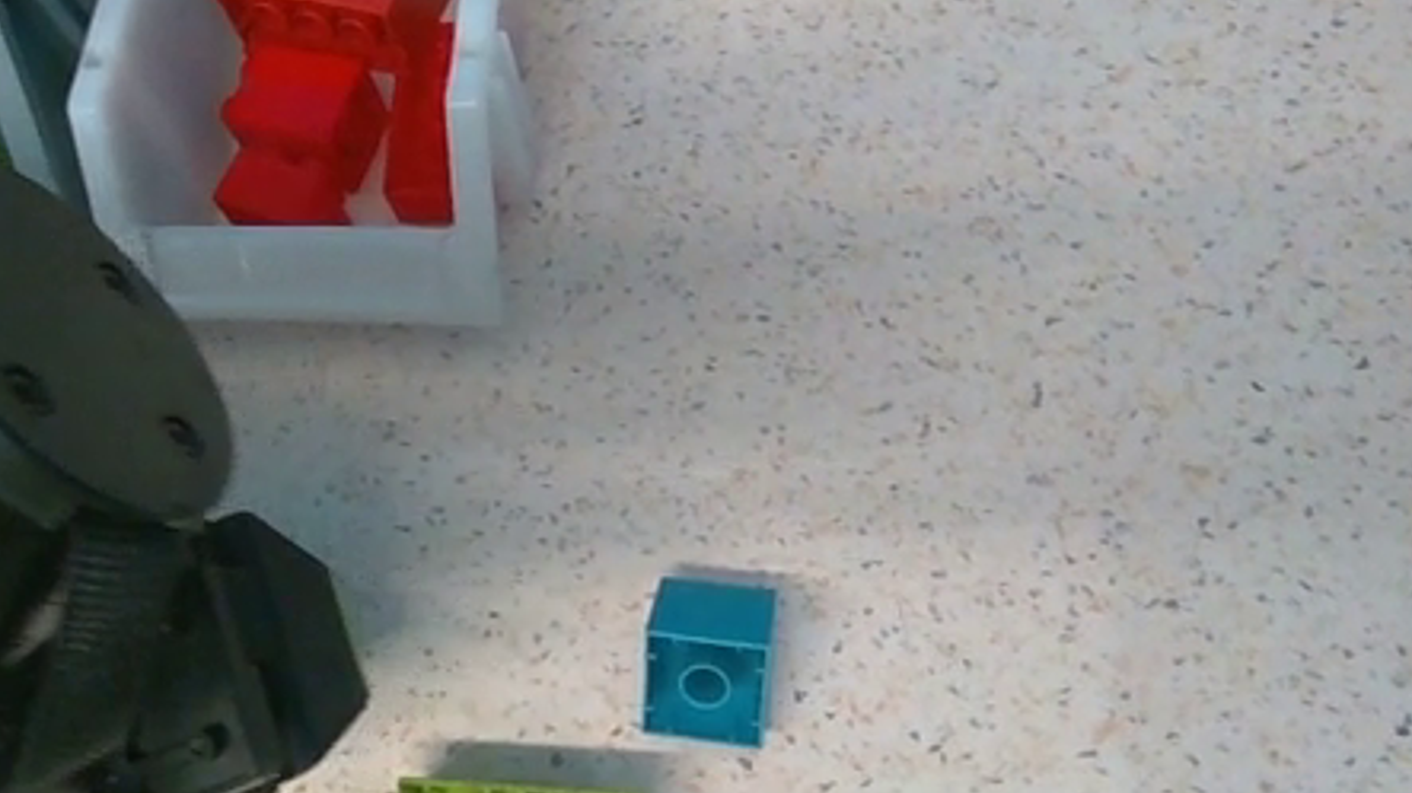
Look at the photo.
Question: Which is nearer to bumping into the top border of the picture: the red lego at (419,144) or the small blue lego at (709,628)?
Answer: the red lego

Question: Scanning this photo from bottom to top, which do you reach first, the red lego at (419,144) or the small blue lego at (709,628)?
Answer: the small blue lego

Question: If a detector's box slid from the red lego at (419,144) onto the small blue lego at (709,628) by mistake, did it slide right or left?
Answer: right

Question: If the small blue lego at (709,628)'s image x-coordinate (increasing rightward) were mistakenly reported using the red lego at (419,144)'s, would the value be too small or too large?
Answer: too small

